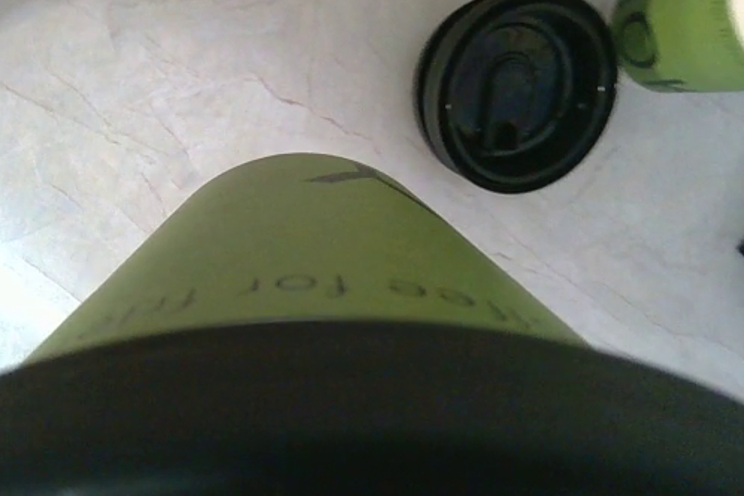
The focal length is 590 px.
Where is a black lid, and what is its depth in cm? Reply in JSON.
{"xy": [517, 73], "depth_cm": 27.6}
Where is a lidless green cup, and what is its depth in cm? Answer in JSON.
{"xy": [701, 20], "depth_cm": 23.2}
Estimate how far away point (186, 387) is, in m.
0.046
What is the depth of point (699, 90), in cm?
27.1
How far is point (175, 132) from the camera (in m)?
0.288
